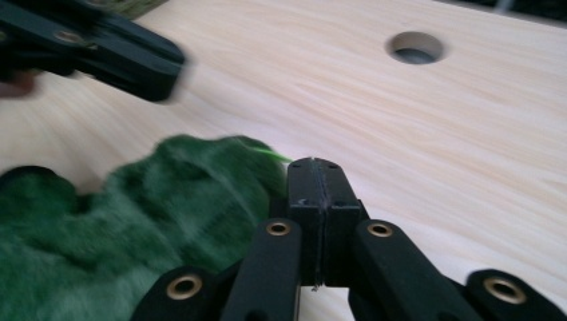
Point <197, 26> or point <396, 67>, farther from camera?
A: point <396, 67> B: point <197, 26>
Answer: B
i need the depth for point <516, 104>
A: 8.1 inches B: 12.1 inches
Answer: A
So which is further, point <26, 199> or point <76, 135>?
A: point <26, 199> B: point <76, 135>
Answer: B
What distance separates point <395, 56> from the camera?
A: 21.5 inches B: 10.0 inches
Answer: B
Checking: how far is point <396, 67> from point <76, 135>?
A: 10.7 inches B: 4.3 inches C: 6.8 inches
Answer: A
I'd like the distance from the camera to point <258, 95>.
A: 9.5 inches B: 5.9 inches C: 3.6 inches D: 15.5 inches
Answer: A
